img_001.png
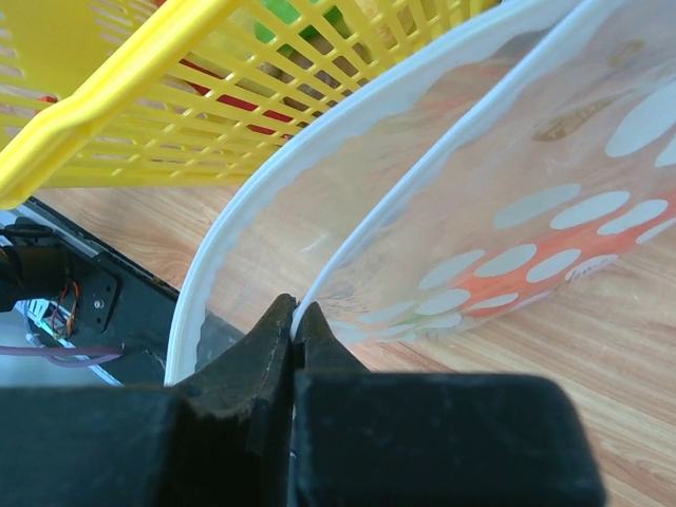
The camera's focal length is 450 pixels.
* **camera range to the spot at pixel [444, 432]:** 3 centimetres
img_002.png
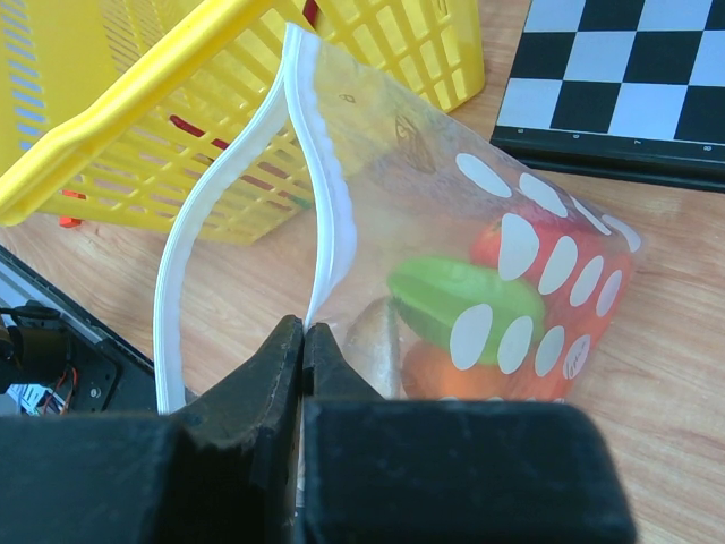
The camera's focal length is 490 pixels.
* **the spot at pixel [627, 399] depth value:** 32 centimetres
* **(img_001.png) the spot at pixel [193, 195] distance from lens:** 45 centimetres
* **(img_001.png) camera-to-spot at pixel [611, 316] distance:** 32 centimetres
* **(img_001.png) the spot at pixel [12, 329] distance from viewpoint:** 57 centimetres
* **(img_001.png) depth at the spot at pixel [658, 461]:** 31 centimetres
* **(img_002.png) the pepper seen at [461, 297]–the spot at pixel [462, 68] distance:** 22 centimetres
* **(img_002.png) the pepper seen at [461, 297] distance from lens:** 19 centimetres
